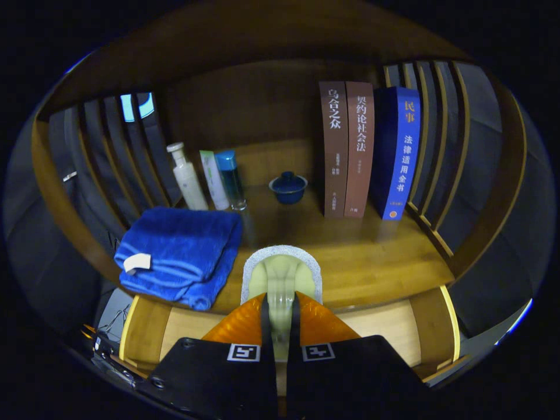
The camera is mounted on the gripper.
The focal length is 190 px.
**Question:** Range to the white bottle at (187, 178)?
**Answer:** around 351 millimetres

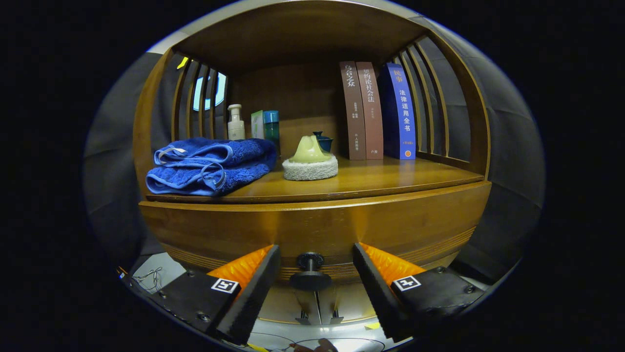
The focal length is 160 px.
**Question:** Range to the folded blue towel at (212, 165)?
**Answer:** around 137 millimetres

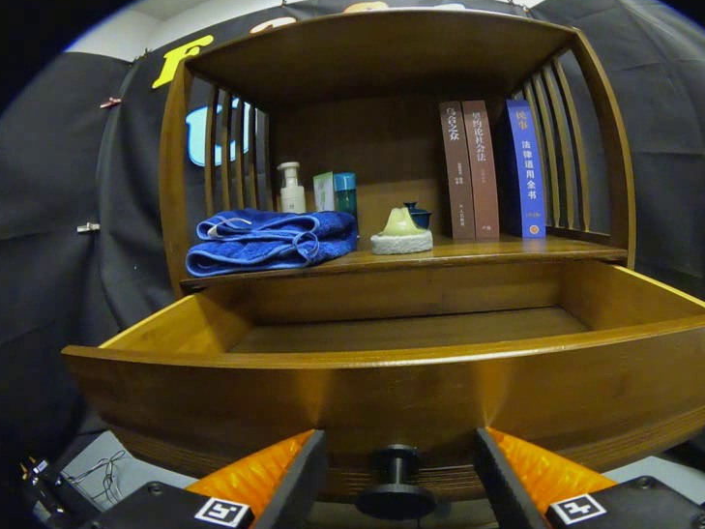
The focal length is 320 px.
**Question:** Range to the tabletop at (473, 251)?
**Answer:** around 316 millimetres

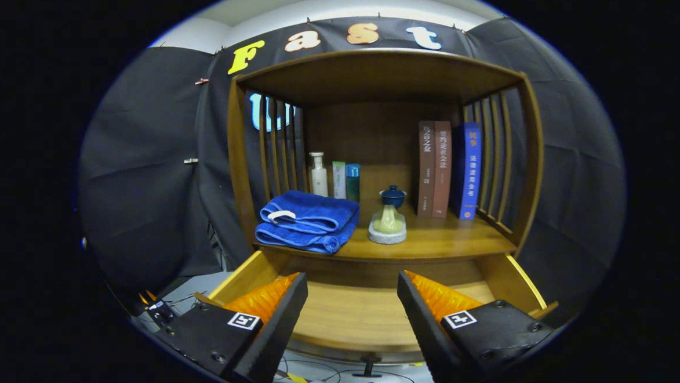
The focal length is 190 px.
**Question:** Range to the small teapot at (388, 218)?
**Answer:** around 345 millimetres

